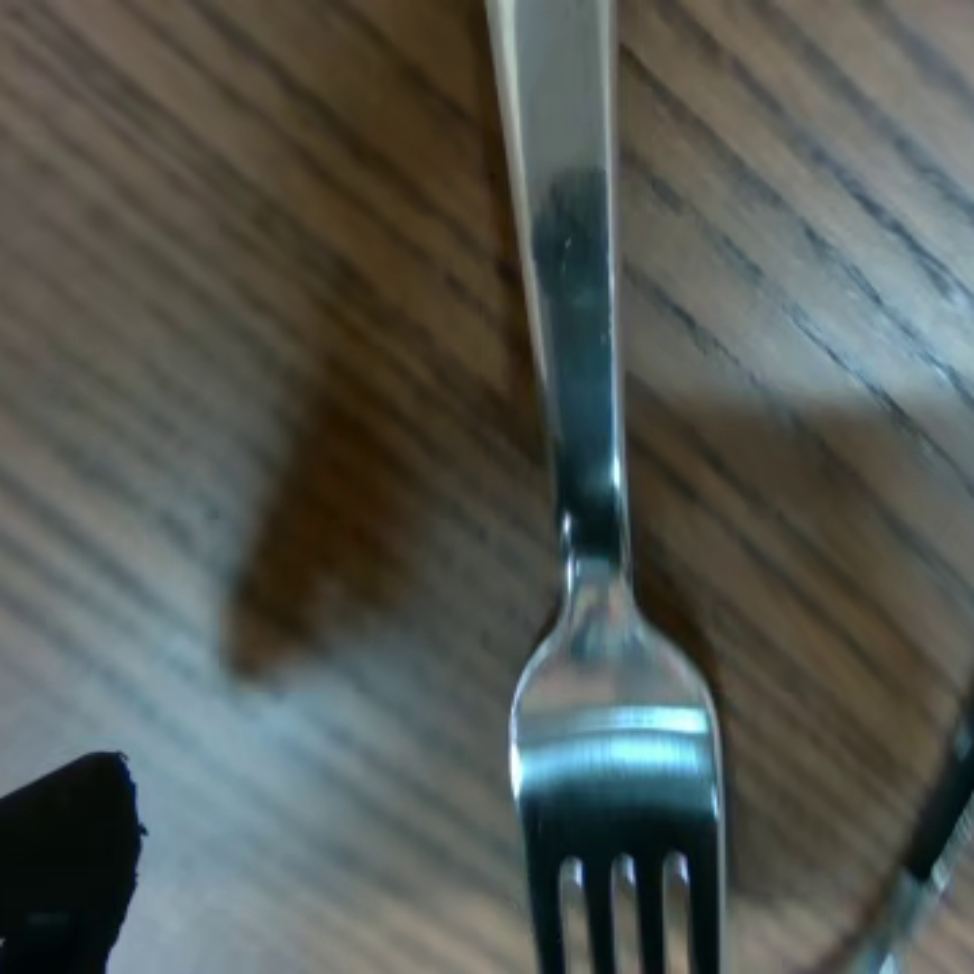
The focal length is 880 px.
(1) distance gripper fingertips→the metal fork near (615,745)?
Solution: About 1.4 cm straight-line.
